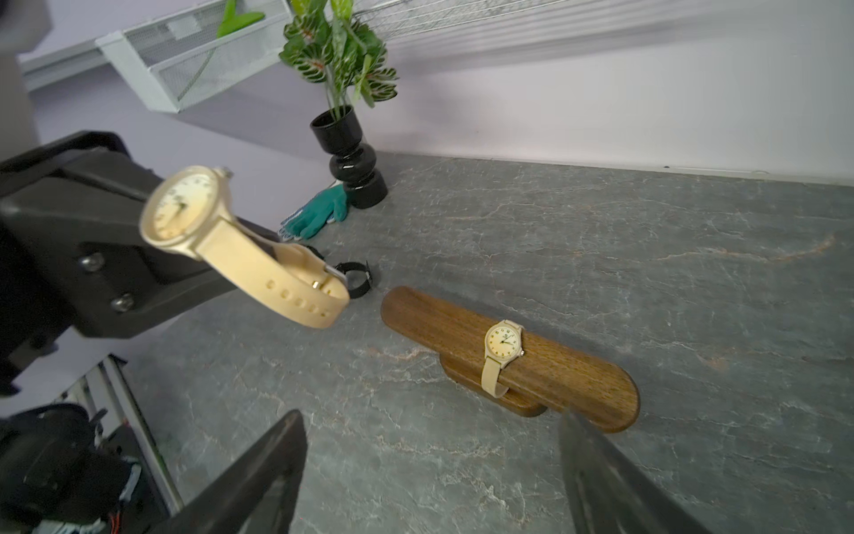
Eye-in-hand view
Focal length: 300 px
Question: I need to line up with the wooden stand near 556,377. How far sideways? (in m) Answer in JSON. Count right as positive.
Answer: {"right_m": 0.102}

Question: how do i move the hand so it points straight at the cream watch near 188,223, left/right and up/down
(in m) Answer in JSON. Positive means right and up.
Answer: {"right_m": -0.073, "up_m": 0.057}

Question: Along the approach vector, what's the offset from the TCP to the wooden stand? (in m) Answer in JSON.
Answer: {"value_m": 0.116}

Question: Forward distance along the approach axis, fingertips to the cream watch near 188,223? (in m) Answer in JSON.
Answer: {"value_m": 0.021}

